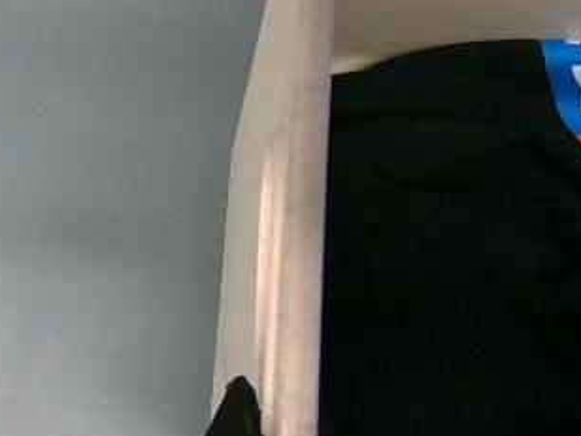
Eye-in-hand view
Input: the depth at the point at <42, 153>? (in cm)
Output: 31.3 cm
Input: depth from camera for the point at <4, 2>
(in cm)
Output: 32.1 cm
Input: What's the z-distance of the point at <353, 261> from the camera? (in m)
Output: 0.268 m
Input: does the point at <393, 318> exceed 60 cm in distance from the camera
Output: No
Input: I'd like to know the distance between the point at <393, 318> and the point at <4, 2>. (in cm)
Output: 21.3 cm
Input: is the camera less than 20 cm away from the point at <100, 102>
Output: No
